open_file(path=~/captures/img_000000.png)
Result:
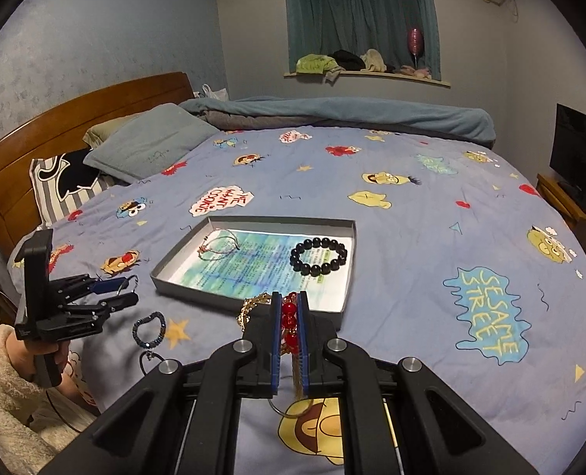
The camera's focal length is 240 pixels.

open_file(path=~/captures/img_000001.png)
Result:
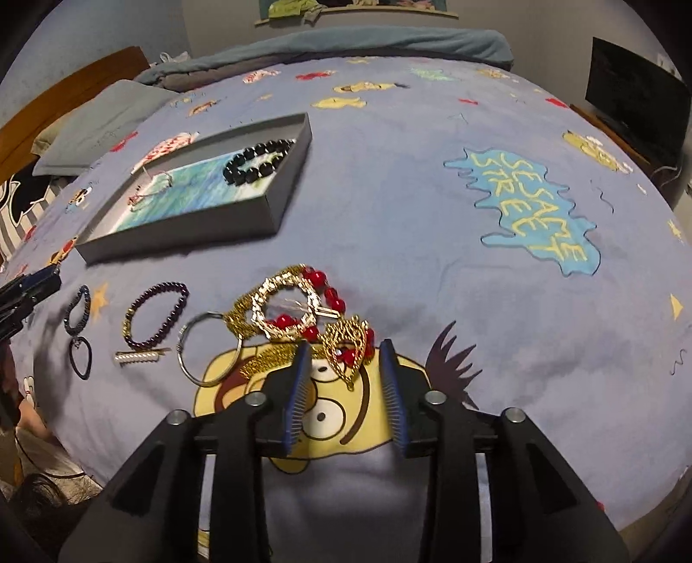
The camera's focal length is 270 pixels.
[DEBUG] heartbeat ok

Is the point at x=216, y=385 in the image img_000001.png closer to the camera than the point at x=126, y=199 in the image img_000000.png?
yes
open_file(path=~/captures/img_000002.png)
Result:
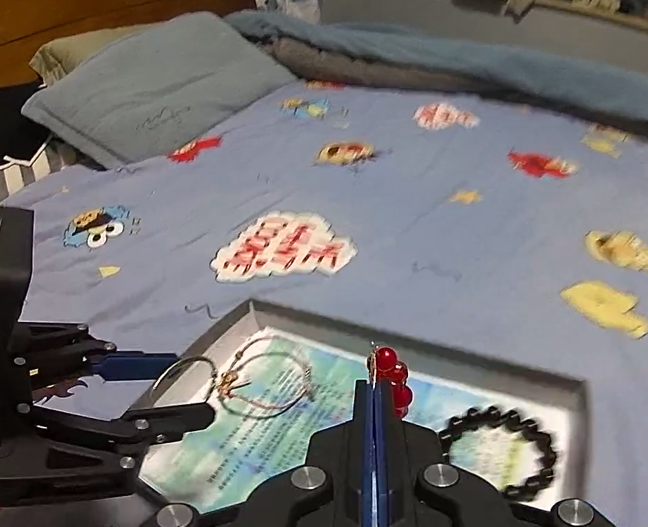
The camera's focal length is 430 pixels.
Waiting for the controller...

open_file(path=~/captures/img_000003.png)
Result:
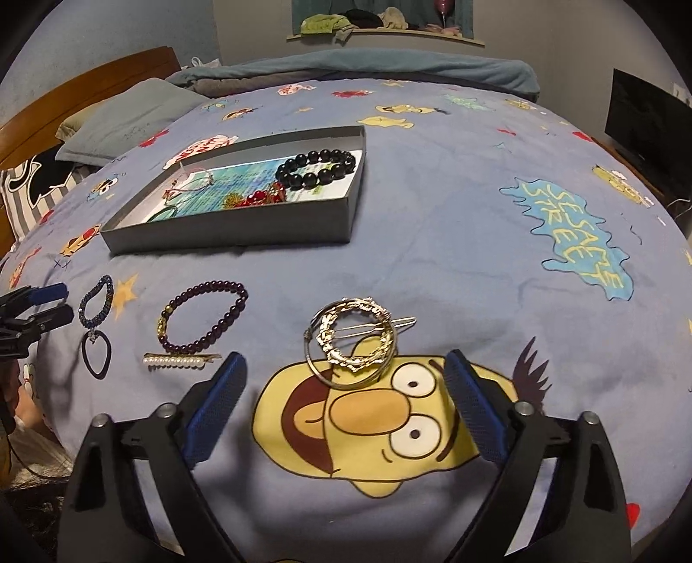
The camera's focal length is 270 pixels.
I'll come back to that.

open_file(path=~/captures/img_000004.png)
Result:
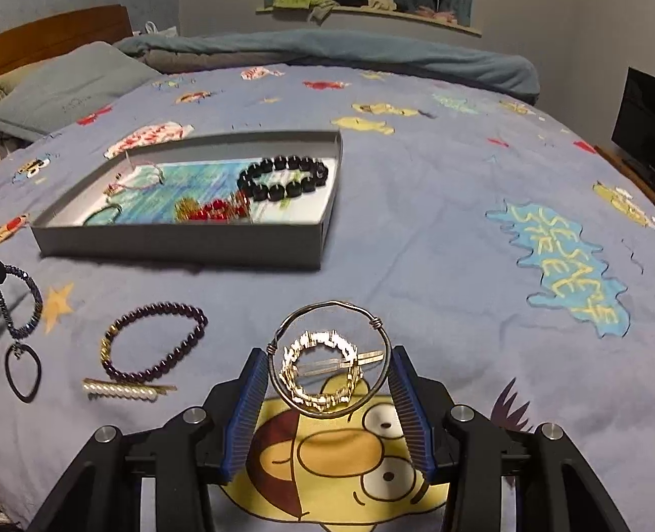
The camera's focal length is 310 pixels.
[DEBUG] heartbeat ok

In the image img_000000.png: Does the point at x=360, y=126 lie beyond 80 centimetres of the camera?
yes
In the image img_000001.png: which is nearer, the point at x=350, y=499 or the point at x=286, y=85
point at x=350, y=499
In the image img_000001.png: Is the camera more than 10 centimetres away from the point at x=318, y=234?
yes
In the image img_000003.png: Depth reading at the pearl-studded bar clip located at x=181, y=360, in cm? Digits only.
14.0
